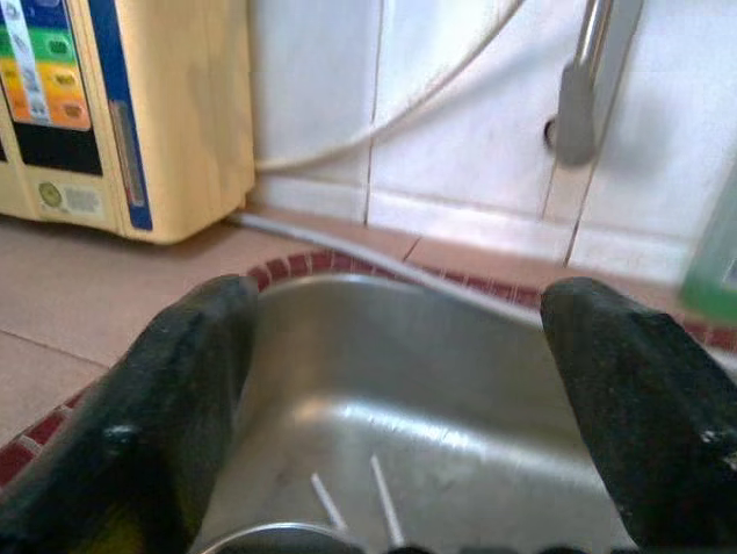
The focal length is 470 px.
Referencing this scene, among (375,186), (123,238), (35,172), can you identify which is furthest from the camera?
(375,186)

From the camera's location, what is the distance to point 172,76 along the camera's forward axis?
0.29 meters

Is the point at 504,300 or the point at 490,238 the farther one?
the point at 490,238

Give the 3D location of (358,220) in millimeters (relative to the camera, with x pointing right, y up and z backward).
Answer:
(-11, 55, -449)

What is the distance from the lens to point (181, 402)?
0.06 metres

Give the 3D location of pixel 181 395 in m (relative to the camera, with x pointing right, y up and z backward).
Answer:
(-0.026, -0.016, -0.063)

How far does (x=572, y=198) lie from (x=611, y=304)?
334 mm

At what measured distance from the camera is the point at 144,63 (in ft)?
0.92

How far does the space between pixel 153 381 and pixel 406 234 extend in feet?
1.25

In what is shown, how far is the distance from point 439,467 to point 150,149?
1.061ft

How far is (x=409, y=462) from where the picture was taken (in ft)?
1.25

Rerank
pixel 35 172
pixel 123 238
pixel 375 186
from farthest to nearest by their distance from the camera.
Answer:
pixel 375 186, pixel 123 238, pixel 35 172

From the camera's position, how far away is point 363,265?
38.0 centimetres

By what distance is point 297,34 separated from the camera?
1.311 ft

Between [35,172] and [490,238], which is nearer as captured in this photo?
[35,172]

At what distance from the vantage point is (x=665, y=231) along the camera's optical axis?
370mm

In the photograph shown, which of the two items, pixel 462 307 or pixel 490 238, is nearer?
pixel 462 307

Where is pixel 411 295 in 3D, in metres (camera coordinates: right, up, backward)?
(0.033, -0.015, -0.365)

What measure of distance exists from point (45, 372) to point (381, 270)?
0.756 feet

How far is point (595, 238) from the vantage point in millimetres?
389

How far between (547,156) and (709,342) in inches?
7.02

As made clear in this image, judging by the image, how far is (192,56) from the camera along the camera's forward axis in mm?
310

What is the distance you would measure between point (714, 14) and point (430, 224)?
0.25 m
